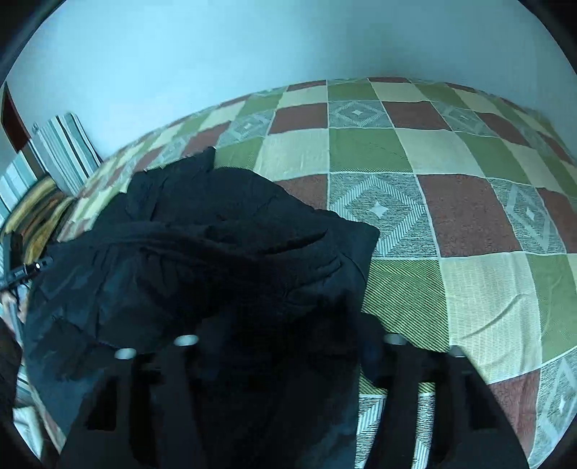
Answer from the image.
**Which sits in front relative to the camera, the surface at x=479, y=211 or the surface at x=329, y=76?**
the surface at x=479, y=211

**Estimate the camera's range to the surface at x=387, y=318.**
about 5.9 inches

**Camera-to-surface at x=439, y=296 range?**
about 5.7 inches

